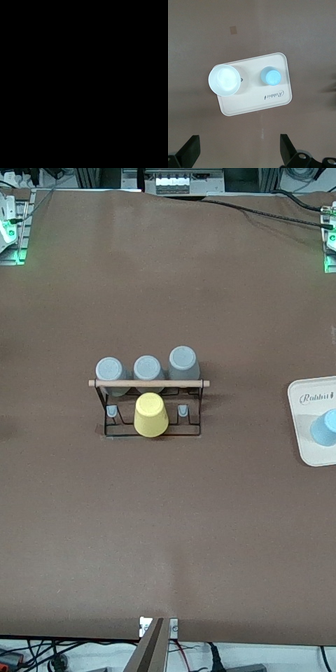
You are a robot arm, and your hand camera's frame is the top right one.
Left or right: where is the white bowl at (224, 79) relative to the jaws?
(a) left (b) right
a
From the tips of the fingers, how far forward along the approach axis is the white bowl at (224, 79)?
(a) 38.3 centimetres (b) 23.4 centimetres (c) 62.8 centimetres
a
